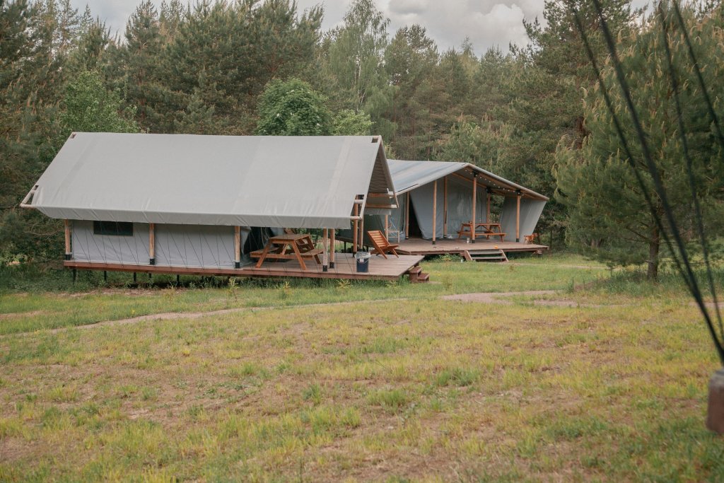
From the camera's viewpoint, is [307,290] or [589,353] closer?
[589,353]

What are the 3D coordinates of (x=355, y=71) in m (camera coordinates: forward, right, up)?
(46.50, -0.43, 12.14)

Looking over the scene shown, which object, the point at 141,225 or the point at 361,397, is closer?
the point at 361,397

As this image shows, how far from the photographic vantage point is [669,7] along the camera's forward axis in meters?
12.2

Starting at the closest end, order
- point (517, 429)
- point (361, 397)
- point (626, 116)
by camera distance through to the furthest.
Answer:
point (517, 429), point (361, 397), point (626, 116)

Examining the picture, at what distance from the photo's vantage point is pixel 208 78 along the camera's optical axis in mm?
31625

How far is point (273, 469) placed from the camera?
4637mm

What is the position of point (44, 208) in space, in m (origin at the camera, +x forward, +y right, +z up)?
(16.19, -7.90, 0.81)

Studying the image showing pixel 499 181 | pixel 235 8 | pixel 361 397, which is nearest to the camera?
pixel 361 397

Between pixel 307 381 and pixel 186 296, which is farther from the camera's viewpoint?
pixel 186 296

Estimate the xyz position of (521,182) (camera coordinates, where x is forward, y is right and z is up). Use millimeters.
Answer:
(28797, 7066, 2632)

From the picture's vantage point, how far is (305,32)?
35.1m

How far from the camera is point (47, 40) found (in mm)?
22078

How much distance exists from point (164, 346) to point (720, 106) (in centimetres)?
1046

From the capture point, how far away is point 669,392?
17.7ft

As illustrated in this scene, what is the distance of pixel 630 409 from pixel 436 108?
153 ft

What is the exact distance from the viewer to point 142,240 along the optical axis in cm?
1666

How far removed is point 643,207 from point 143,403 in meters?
9.96

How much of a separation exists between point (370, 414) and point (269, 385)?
1508 millimetres

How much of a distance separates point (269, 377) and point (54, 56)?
25.8 m

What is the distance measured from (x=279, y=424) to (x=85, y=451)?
1.56 meters

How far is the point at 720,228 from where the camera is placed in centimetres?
1214

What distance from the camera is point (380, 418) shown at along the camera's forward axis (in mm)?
5547
